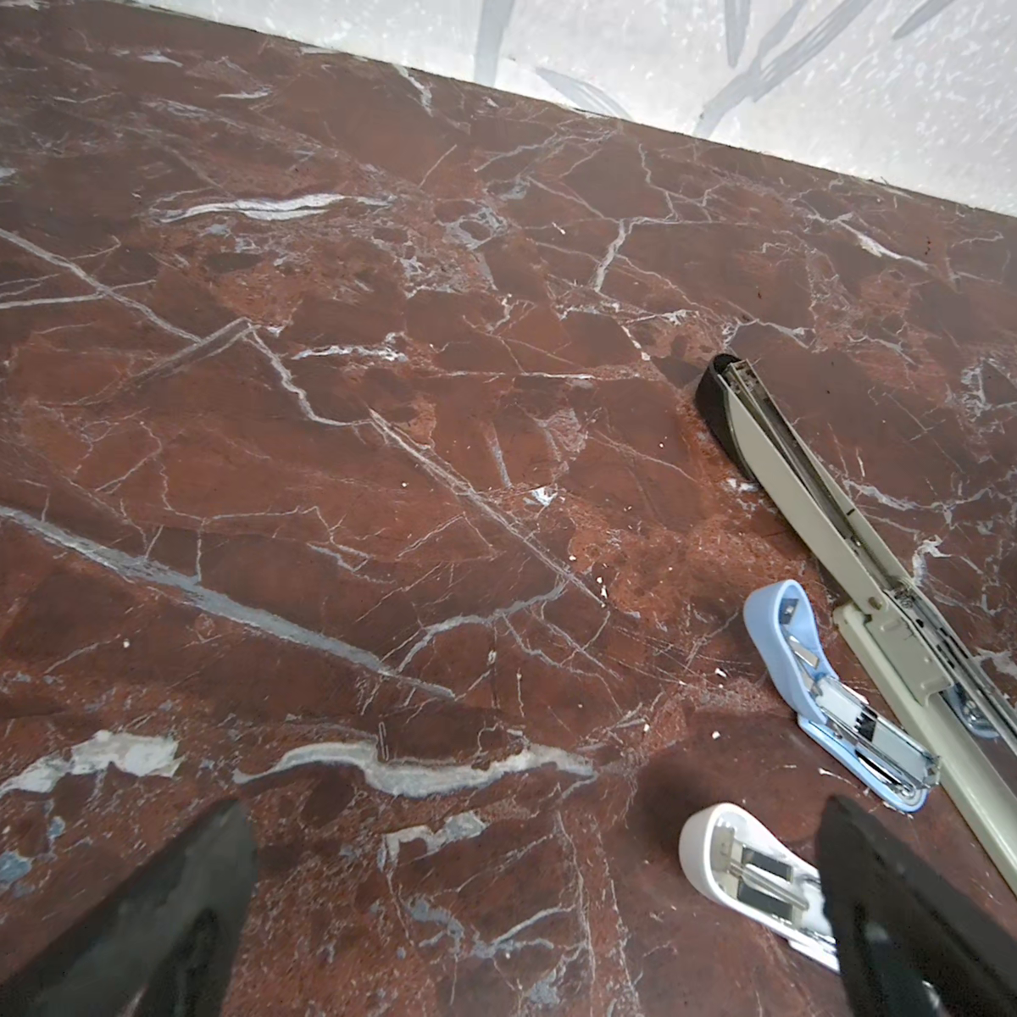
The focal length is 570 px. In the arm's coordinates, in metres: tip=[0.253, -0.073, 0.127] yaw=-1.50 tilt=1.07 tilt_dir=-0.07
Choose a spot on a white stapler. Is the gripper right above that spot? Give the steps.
White stapler: at (736, 863)
Spot straight below the gripper: (441, 874)
Gap right in the picture ≈ 0.092 m
Gap up in the picture ≈ 0.001 m
Picture right, in the arm's axes = (cos(yaw), sin(yaw)) = (cos(-1.50), sin(-1.50)) = (0.071, -0.997)
Picture up, in the arm's axes = (-sin(yaw), cos(yaw)) = (0.997, 0.071)
Move = gap right · picture right + gap up · picture up = 0.092 · (0.071, -0.997) + 0.001 · (0.997, 0.071) = (0.008, -0.092) m
New position = tip + move = (0.253, -0.073) + (0.008, -0.092) = (0.261, -0.165) m
Length of the move = √(0.008² + (-0.092)²) = 0.092 m
Lined up (within 0.02 m)? 0.092 ≥ 0.02, so no
